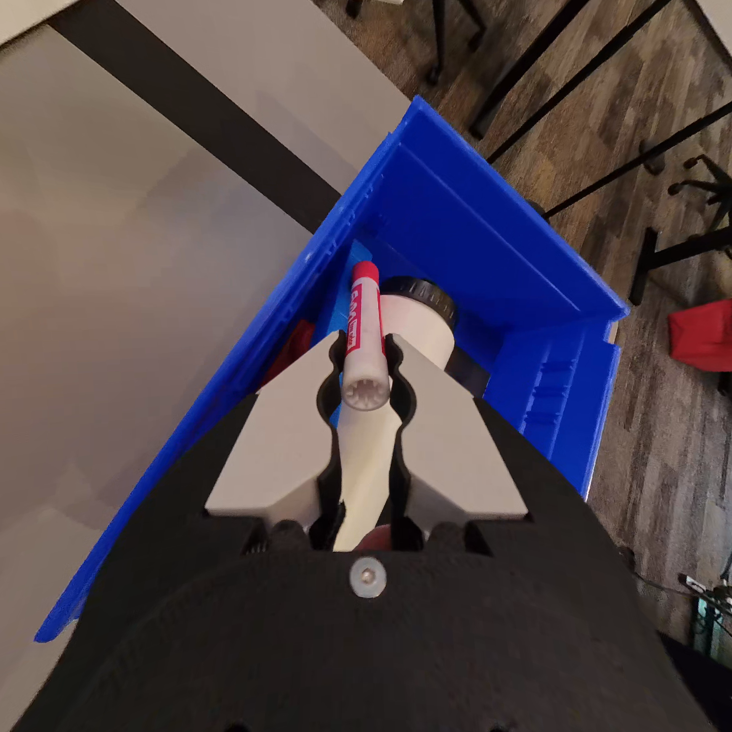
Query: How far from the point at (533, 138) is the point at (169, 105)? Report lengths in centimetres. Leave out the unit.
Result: 193.3
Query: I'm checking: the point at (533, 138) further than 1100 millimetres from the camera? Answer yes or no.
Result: Yes.
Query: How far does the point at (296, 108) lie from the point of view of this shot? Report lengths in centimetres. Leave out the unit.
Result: 25.6
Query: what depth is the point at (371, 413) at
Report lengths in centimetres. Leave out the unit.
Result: 17.2
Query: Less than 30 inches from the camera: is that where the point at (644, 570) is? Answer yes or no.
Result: No.
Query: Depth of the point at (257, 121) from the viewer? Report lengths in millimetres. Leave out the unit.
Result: 242
